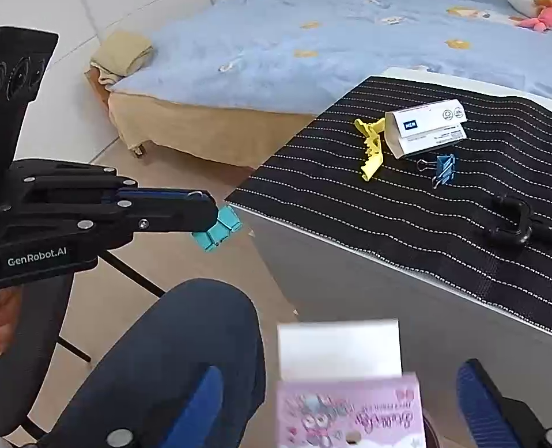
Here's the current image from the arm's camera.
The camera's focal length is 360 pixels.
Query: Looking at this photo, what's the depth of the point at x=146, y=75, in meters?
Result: It's roughly 1.226 meters from the lens.
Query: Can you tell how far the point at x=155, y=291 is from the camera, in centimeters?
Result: Roughly 75.5 centimeters from the viewpoint.
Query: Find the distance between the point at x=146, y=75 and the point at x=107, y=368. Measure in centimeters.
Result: 122.8 centimeters
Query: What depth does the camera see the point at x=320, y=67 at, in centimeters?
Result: That's 70.7 centimeters.
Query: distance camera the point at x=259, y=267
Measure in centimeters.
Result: It's about 95.6 centimeters away.
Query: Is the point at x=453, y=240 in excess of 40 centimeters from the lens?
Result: No
